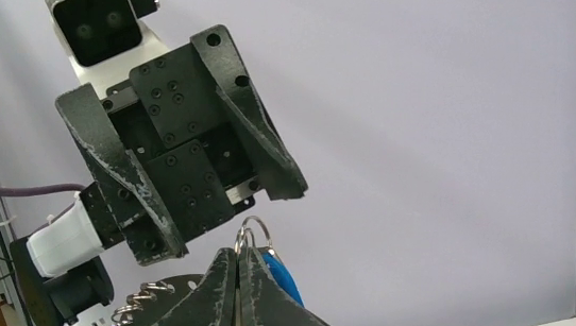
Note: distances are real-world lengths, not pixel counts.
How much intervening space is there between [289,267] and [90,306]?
374 millimetres

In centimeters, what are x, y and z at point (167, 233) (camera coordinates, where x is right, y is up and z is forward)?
(-5.4, -3.1, 20.0)

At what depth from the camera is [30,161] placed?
0.692 m

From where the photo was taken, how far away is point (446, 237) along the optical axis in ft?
2.798

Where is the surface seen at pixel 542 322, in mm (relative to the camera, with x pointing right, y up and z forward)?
(499, -316, 927)

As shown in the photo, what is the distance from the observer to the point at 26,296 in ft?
1.698

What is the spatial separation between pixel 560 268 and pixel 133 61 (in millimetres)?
921

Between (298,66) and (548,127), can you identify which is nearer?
(298,66)

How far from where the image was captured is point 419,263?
2.799 ft

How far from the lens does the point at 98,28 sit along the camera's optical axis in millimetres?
254

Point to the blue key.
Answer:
(284, 278)

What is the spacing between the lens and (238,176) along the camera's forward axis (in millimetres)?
264

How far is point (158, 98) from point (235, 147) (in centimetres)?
5.0

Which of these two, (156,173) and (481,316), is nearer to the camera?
(156,173)

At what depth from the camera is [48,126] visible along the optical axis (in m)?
0.689

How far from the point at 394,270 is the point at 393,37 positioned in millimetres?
404

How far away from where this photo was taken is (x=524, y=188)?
86.1 centimetres

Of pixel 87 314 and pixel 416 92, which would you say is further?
pixel 416 92
